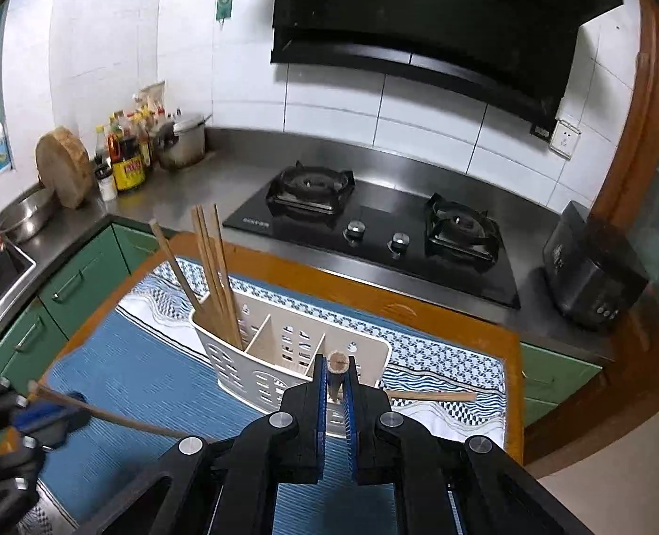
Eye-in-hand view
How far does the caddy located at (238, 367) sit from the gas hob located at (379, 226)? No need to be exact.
56 cm
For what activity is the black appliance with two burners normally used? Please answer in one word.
Cooking
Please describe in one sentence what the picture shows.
A black robotic gripper holds a light wooden object above a cloth-covered table in a kitchen, with a worktop and cooking appliance behind it.
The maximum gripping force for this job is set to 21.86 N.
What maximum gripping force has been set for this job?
21.86 N
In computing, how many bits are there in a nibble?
Four bits
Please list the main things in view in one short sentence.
The view includes a gripper, a white holder, wooden sticks, a table with a blue cloth, a hob, bottles, a metal pot and green cabinets.
